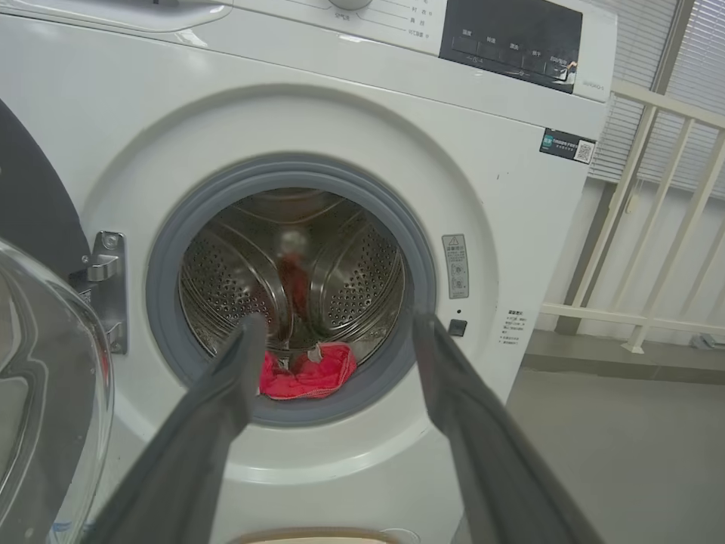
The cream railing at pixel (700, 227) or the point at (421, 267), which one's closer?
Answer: The point at (421, 267)
